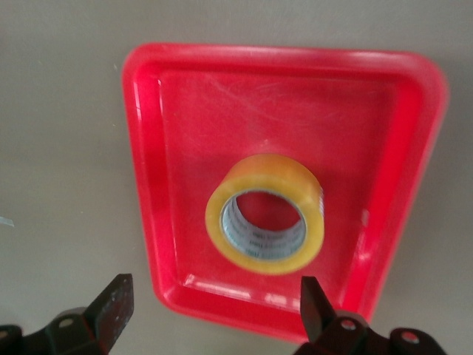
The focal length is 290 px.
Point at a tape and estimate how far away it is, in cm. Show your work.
Location: (260, 251)
Edges: (264, 154), (264, 273)
Span in the image = 273 - 154 = 119 px
Real span ≈ 12.0 cm
Depth = focal length · real span / span in the image = 290 · 12.0 / 119 = 29.2 cm
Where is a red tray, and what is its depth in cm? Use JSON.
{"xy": [355, 115], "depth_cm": 24.9}
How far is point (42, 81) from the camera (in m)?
0.317
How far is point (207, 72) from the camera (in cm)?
26.6
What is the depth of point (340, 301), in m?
0.342
